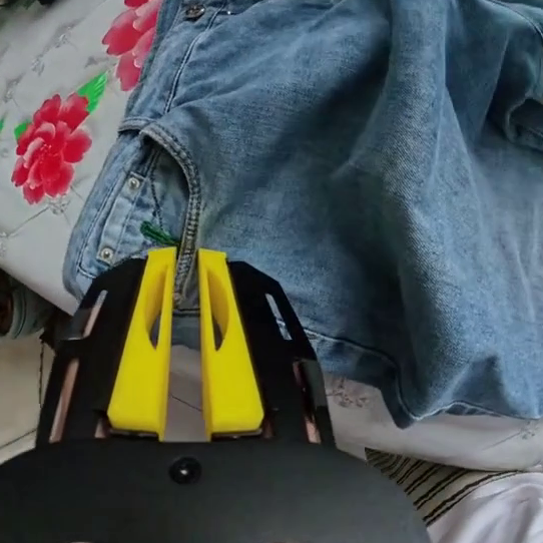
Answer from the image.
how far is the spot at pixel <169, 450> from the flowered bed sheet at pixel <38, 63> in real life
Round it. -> roughly 38 cm
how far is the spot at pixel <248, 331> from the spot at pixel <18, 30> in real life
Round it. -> roughly 48 cm
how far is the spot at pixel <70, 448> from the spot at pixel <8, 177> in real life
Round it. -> roughly 30 cm
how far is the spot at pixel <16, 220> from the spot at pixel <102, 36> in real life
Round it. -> roughly 20 cm
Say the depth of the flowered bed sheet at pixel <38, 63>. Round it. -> The camera is 18 cm from the flowered bed sheet at pixel <38, 63>.
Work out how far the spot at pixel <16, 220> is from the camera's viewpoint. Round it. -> It's about 19 cm away.
